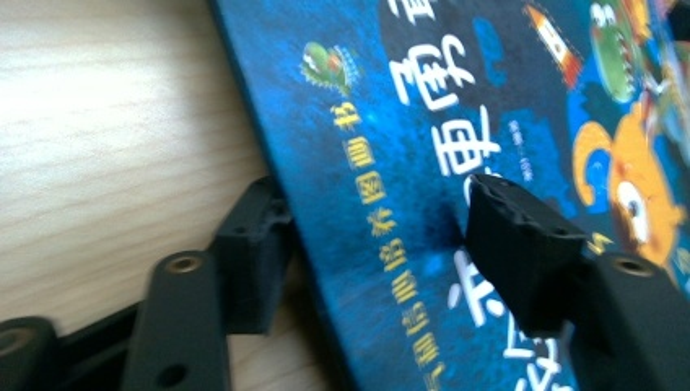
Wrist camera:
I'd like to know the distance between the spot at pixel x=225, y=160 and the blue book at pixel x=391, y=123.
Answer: ~1.9 inches
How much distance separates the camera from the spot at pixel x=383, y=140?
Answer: ~3.7 inches
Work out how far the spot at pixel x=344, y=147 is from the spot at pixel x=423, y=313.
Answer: ~1.9 inches
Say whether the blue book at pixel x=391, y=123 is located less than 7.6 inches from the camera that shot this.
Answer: Yes
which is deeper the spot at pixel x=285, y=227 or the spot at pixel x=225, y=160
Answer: The spot at pixel x=225, y=160
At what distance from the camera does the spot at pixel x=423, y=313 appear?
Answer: ~3.6 inches
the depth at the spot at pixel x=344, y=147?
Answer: ~3.5 inches
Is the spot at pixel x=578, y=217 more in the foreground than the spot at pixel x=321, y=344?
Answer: No
